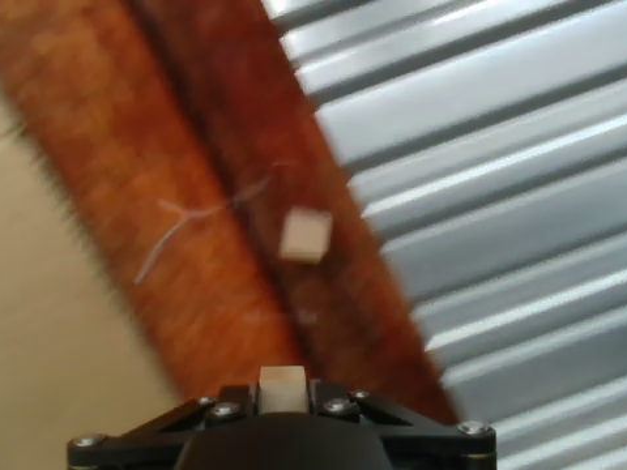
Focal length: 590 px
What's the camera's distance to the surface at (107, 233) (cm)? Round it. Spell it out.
twenty-nine centimetres
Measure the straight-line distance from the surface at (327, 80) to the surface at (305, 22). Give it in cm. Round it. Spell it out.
three centimetres
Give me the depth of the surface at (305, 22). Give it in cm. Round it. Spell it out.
twenty-nine centimetres
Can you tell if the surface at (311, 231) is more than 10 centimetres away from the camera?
yes
